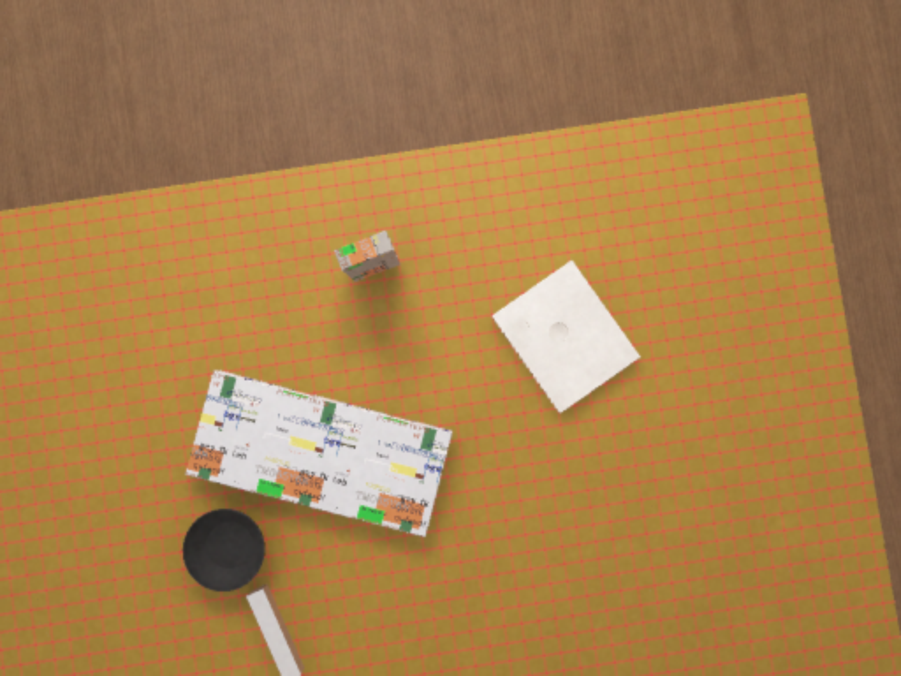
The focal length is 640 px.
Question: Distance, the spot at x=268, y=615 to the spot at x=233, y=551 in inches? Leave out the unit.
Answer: 3.0

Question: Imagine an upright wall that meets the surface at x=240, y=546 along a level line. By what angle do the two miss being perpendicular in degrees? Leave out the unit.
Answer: 0

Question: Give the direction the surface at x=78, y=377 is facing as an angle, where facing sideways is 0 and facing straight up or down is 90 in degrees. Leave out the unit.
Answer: 90

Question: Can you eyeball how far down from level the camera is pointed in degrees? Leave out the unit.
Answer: 88

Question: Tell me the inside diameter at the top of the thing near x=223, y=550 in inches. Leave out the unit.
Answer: 3.2

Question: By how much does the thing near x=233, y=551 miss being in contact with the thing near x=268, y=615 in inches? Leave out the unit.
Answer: 0.5

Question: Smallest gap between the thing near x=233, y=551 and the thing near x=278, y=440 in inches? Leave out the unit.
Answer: 0.9

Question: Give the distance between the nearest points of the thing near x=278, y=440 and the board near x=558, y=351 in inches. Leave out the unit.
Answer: 4.1

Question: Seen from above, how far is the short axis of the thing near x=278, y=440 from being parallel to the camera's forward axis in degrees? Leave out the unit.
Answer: 15

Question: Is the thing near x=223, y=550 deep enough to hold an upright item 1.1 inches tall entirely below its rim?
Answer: no

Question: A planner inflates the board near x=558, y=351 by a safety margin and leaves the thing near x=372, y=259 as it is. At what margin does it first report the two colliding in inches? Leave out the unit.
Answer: 4.5

